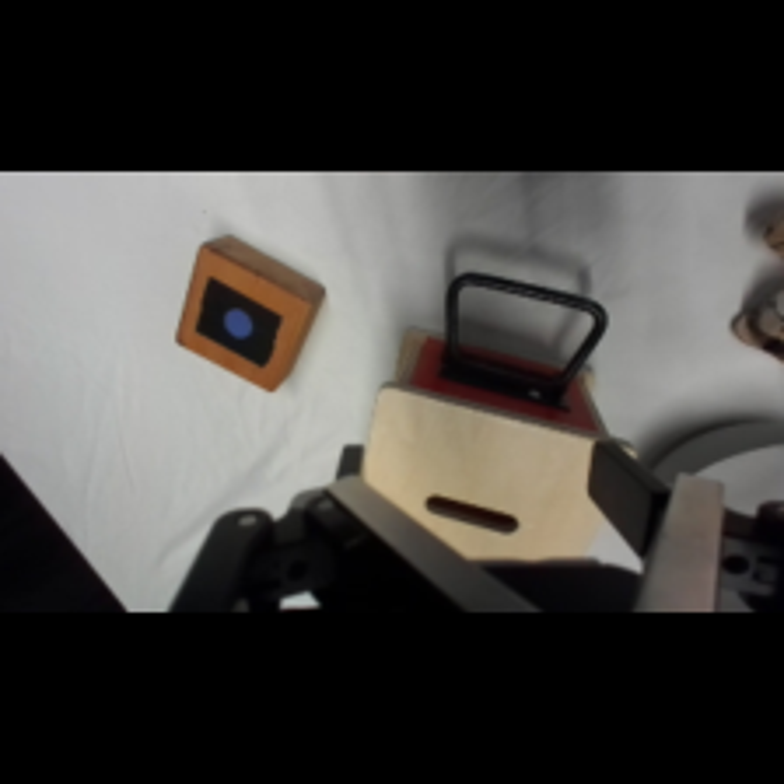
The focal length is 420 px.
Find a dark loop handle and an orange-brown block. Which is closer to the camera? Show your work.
Dark loop handle: at (460, 365), depth ~ 29.0 cm
Orange-brown block: at (250, 313), depth ~ 32.0 cm
Comparison: 29.0 < 32.0
Closer: dark loop handle
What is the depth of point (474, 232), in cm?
30.4
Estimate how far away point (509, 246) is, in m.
0.305
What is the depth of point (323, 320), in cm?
35.3
